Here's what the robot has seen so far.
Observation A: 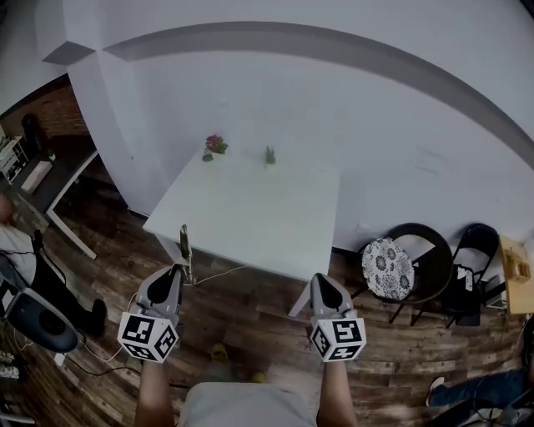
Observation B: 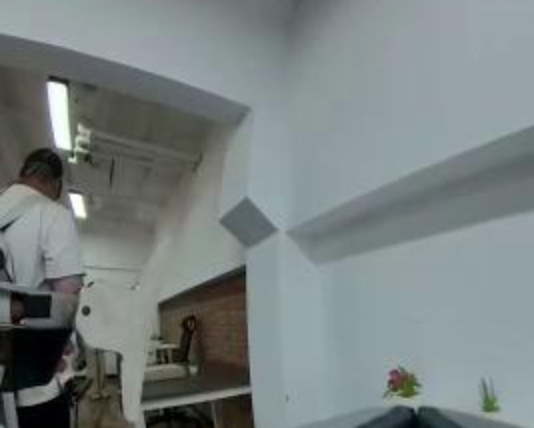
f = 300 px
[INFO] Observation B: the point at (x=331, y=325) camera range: 1.3 m
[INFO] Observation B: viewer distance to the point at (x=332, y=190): 1.2 m
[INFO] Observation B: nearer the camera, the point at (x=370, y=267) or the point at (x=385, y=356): the point at (x=385, y=356)
